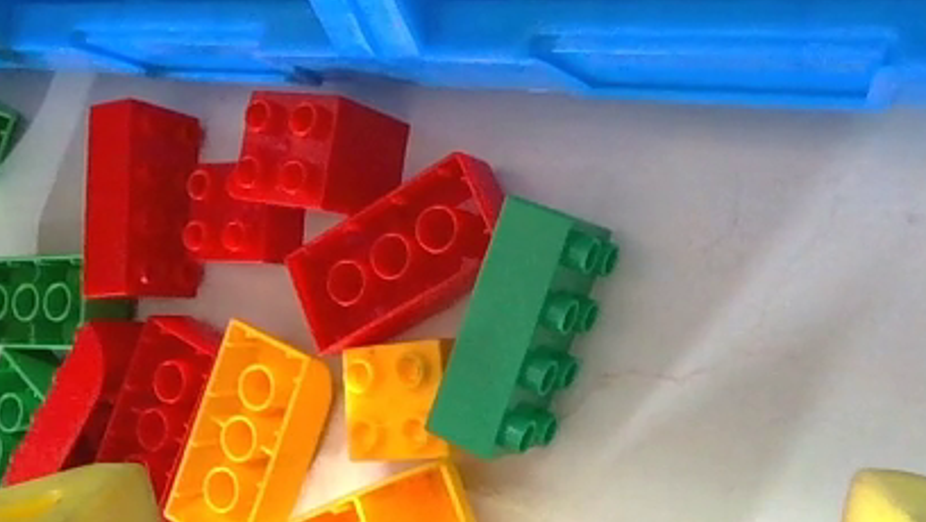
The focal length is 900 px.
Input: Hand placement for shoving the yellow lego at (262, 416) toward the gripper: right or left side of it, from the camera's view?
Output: left
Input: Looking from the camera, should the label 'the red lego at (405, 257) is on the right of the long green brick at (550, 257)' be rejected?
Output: yes
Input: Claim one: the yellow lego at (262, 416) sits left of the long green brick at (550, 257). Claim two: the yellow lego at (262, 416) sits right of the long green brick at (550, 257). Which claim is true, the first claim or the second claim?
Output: the first claim
